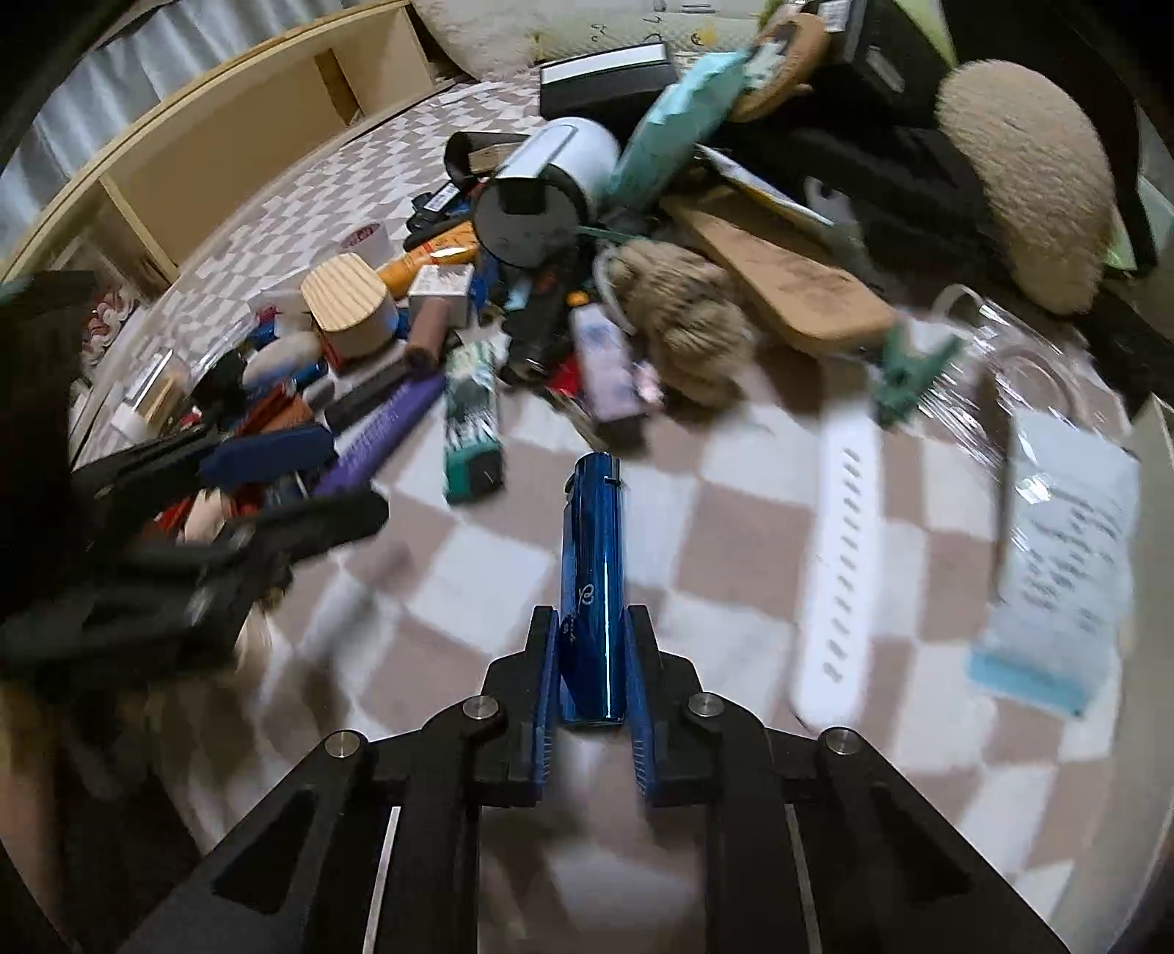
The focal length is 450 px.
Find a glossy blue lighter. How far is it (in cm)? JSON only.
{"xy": [591, 579], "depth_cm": 11.7}
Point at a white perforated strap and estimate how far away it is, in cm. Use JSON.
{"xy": [837, 557], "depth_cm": 12.0}
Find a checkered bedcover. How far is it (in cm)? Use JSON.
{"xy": [704, 529], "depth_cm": 13.5}
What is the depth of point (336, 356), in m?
0.223
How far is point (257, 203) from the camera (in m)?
0.453
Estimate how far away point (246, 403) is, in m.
0.221
